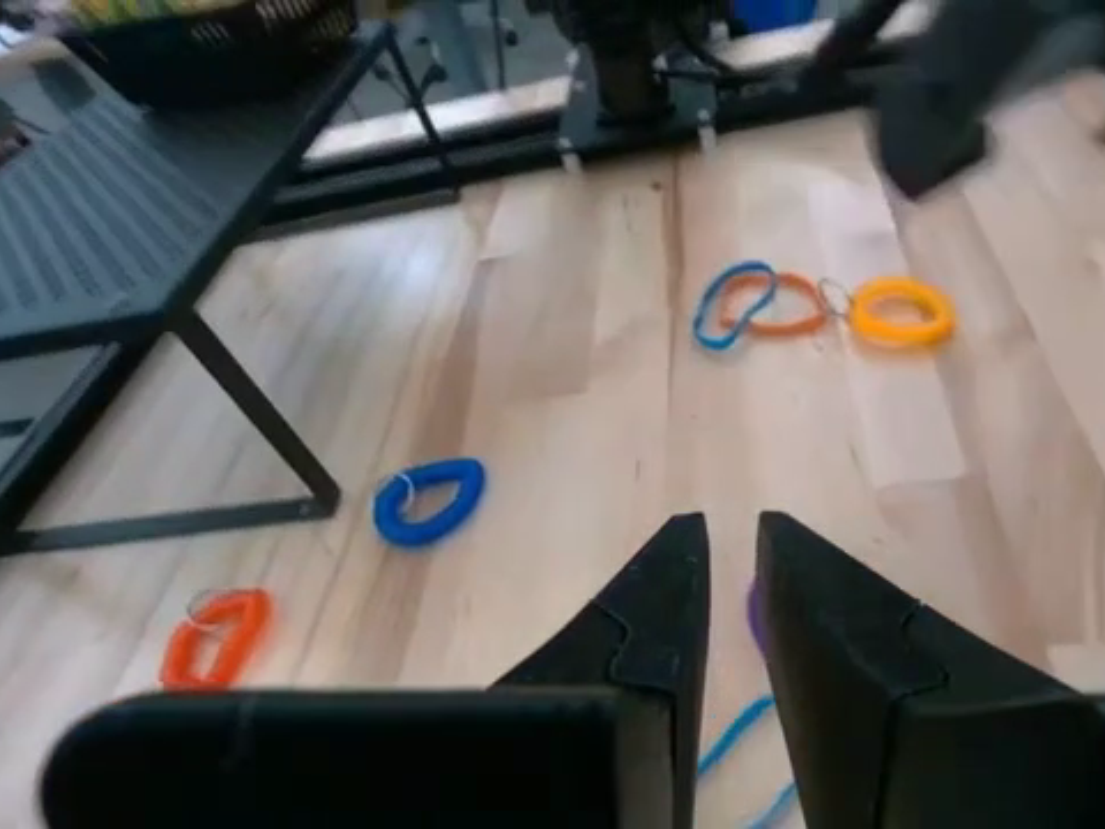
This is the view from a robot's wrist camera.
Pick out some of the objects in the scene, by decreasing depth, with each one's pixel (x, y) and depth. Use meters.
black basket: [252, 49], 0.415 m
orange rubber band: [940, 323], 0.374 m
blue rubber band: [387, 507], 0.367 m
orange rubber band: [249, 611], 0.343 m

